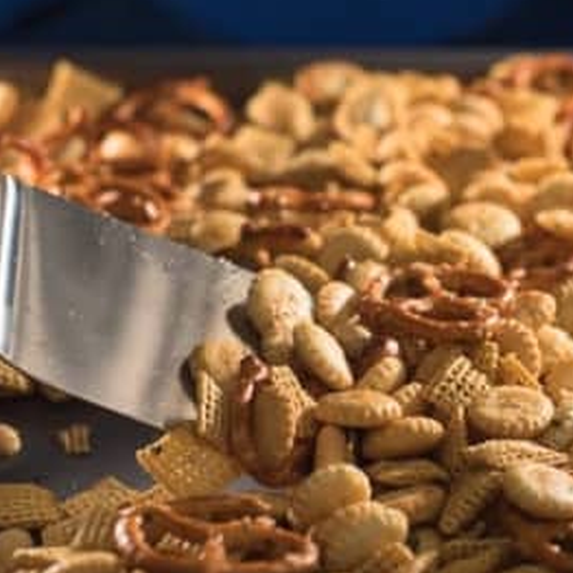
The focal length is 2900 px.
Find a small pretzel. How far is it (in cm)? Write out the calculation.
Pixel: (215, 541)
Endpoints: (114, 530), (318, 554)
Size in the image = √((318 - 114)² + (554 - 530)²) = 205 px
Physical size ≈ 4.5 cm
Distance = focal length · physical size / size in the image = 2900 · 4.5 / 205 = 63.7 cm
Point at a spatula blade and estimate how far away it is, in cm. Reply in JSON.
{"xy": [90, 294], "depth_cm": 71.2}
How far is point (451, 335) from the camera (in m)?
0.703
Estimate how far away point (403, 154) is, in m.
0.827
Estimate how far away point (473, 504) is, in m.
0.657
